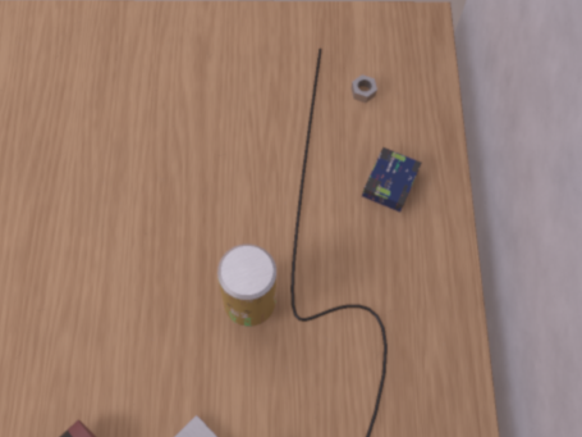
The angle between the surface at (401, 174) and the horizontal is 0°.
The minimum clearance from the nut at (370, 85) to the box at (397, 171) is 3.4 inches.
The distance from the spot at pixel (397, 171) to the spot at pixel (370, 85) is 5.8 inches.
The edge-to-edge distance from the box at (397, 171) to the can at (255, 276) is 7.0 inches.
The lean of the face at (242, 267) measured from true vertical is 90°.
